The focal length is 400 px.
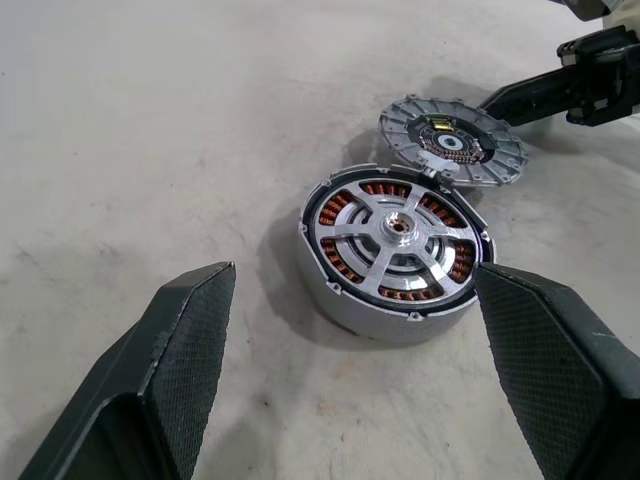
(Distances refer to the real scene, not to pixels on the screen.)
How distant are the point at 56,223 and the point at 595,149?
358 millimetres

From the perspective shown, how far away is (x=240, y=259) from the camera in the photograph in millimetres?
193

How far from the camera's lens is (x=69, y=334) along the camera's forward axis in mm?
155

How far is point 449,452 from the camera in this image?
14.6 centimetres

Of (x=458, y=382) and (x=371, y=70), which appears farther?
(x=371, y=70)

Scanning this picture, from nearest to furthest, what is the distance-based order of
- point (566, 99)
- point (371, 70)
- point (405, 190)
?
point (405, 190)
point (566, 99)
point (371, 70)

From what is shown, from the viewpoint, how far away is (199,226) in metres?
0.204

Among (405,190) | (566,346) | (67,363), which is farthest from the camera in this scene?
(405,190)

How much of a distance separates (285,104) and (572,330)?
255 millimetres

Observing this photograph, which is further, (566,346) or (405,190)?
(405,190)

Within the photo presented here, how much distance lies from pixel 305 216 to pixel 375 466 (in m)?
0.107

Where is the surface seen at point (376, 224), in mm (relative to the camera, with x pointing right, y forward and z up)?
(26, 185, 8)

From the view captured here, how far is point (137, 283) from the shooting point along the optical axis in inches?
6.94

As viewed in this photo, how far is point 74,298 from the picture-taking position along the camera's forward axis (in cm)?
16.5

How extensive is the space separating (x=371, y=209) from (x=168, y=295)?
0.131 meters

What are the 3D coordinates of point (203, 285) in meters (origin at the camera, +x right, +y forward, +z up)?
(-0.024, 0.081, -0.009)

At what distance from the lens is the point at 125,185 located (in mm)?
215

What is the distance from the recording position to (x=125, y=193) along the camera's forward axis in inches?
8.30

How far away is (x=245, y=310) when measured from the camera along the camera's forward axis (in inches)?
6.92

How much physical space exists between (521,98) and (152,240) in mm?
247

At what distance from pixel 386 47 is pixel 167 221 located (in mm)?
277

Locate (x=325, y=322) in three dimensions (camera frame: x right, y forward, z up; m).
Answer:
(0.003, 0.177, -0.036)
